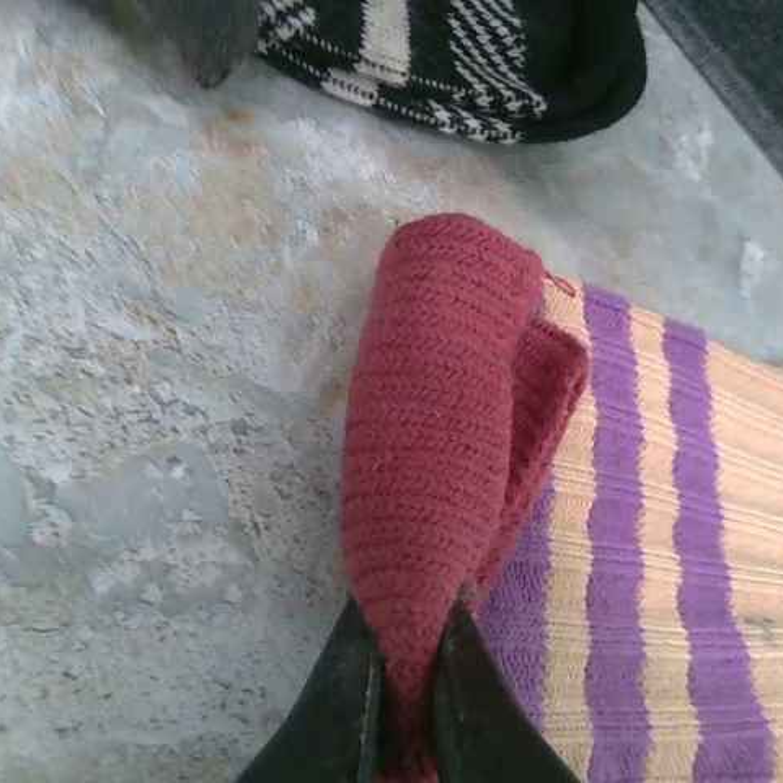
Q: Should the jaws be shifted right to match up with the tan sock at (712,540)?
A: Yep.
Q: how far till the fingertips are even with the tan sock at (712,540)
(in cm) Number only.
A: 3.1
